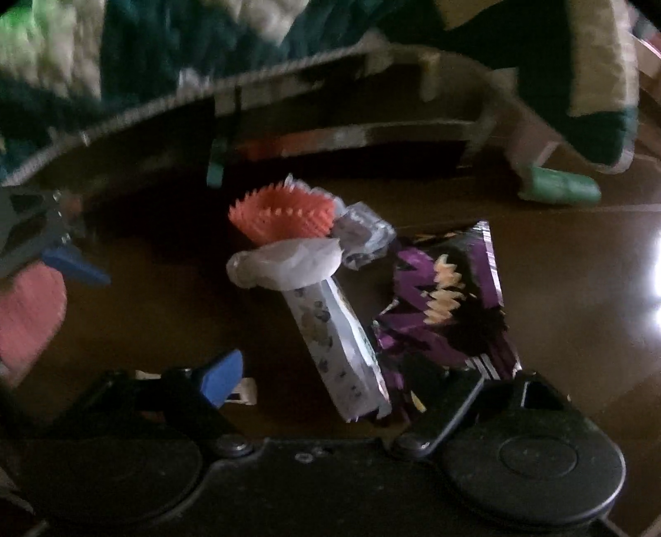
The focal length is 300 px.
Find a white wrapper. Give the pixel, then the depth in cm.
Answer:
(338, 350), 25.0 cm

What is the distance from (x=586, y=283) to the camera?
31.5cm

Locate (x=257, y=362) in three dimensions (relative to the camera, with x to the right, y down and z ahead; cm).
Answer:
(-7.0, 8.3, 31.2)

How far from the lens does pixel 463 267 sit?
11.39 inches

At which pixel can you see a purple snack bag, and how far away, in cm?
(446, 306), 30.0 cm

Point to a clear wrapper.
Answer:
[363, 235]

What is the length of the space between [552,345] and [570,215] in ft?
0.671

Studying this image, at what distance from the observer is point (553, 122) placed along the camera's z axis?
20.5 cm

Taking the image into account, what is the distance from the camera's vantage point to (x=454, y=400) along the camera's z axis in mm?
74

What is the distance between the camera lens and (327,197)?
0.284 metres

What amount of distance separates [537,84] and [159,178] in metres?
0.411

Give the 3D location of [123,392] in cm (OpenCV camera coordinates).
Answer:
(-6.1, 3.3, 7.5)

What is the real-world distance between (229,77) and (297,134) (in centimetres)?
10.8

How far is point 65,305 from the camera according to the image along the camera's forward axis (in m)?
0.341

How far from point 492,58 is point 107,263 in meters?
0.520

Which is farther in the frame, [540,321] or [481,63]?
[540,321]

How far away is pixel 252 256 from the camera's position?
277 mm

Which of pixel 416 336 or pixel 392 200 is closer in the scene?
pixel 416 336

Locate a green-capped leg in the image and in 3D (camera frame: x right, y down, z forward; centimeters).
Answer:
(558, 189), at (32.4, -12.9, 31.9)

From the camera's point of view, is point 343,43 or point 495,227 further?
point 495,227

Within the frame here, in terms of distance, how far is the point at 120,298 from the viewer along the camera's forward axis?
343mm
